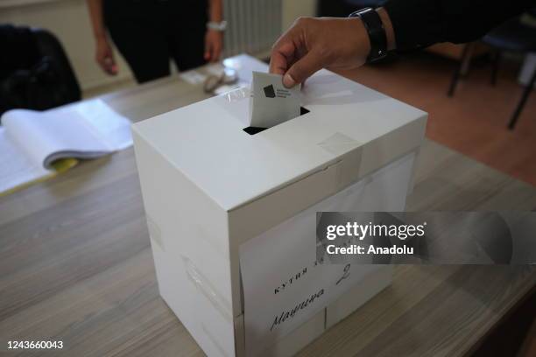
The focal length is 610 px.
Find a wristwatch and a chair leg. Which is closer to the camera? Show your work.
Wristwatch: at (373, 32), depth ≈ 89.0 cm
Chair leg: at (460, 69), depth ≈ 285.9 cm
Compare the depths: 89.0 < 285.9
Closer: wristwatch
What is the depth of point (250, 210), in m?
0.684
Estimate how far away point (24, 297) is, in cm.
94.9
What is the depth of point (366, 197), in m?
0.817
